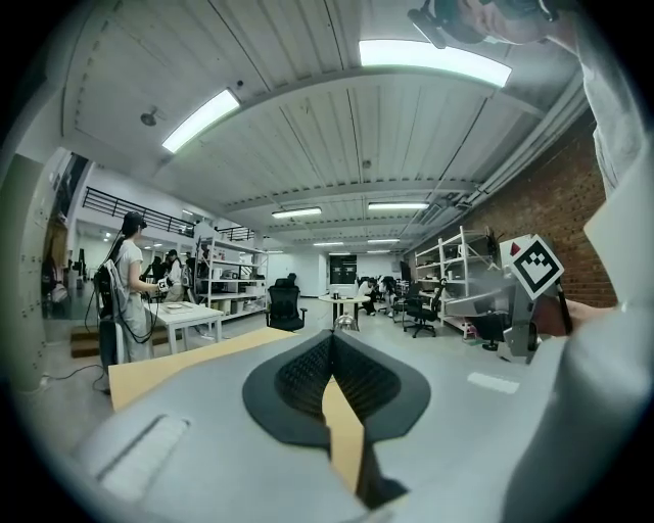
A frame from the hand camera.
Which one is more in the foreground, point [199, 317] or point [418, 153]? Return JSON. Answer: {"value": "point [199, 317]"}
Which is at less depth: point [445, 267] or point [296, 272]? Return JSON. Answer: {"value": "point [445, 267]"}
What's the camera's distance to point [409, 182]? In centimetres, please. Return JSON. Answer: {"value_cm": 240}
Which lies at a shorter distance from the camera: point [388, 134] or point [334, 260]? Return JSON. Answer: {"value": "point [388, 134]"}
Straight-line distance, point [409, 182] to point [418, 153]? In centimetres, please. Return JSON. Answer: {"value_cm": 67}
